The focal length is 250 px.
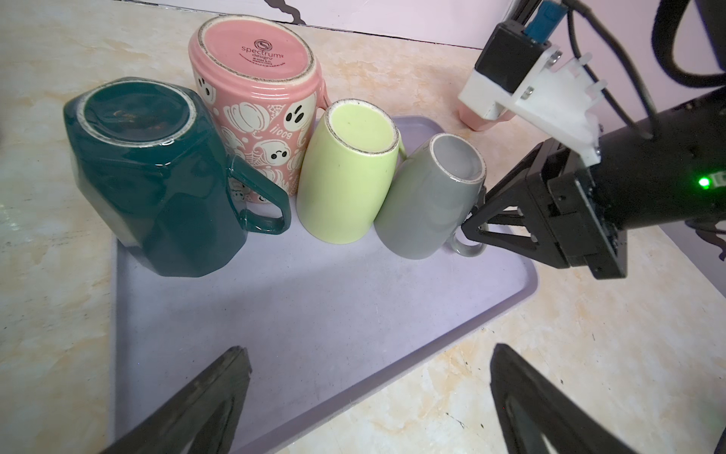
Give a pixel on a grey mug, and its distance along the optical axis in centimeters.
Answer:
(428,204), 20.4 centimeters

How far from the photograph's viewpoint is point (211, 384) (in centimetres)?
7.8

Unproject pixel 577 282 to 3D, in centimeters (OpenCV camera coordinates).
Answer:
(27.3, 7.9, 32.8)

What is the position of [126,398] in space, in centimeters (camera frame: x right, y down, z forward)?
(-14.3, 10.2, 15.2)

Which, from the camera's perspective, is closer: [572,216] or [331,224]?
[572,216]

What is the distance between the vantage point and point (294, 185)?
0.795ft

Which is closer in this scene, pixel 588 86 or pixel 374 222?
pixel 588 86

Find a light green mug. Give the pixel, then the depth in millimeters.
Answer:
(346,177), 185 millimeters

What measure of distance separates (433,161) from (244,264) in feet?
0.562

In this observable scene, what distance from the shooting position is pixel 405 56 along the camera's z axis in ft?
1.638

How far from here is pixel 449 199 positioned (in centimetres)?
19.7

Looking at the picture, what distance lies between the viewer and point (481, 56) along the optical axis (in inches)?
6.34

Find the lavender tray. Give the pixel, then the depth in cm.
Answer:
(314, 314), 20.9 cm

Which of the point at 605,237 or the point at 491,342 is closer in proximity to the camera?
the point at 605,237

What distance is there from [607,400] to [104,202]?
43.5 cm

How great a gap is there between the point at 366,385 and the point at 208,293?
0.449ft

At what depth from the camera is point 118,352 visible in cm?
16.1

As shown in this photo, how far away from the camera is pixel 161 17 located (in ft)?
1.113

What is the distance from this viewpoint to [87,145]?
0.111 meters

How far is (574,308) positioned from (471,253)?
0.156m
